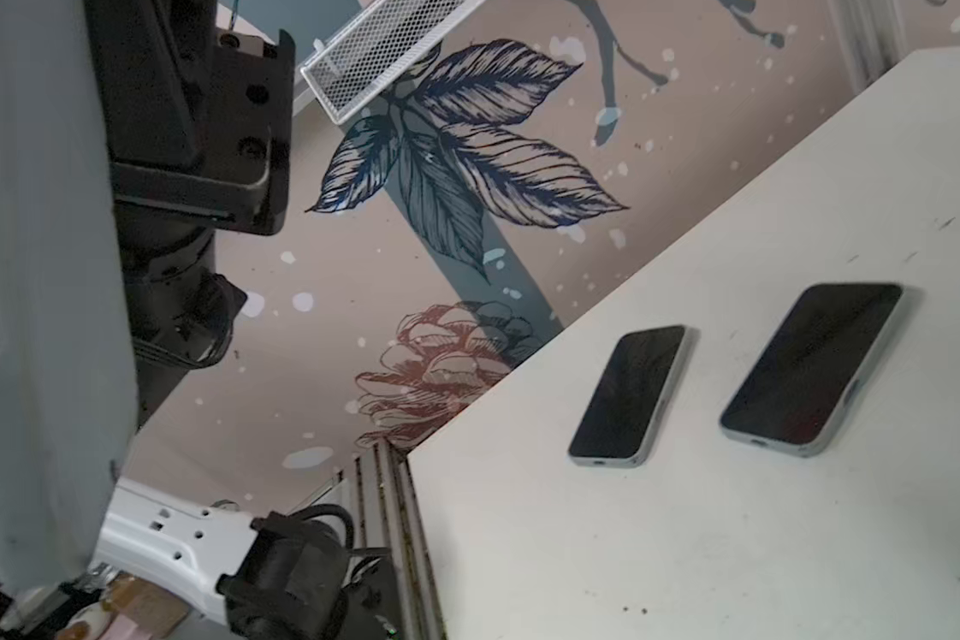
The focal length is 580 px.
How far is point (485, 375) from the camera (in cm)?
75.8
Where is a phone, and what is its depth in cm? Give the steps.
Location: (811, 370)
Opposite edges: (774, 334), (858, 389)
Apparent size = sqrt((858 - 774)^2 + (389 - 334)^2) = 100 px
Actual size: about 7.4 cm
Depth = focal length * actual size / apparent size = 580 * 7.4 / 100 = 42.9 cm
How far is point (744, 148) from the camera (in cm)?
70.2
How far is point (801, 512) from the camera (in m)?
0.356
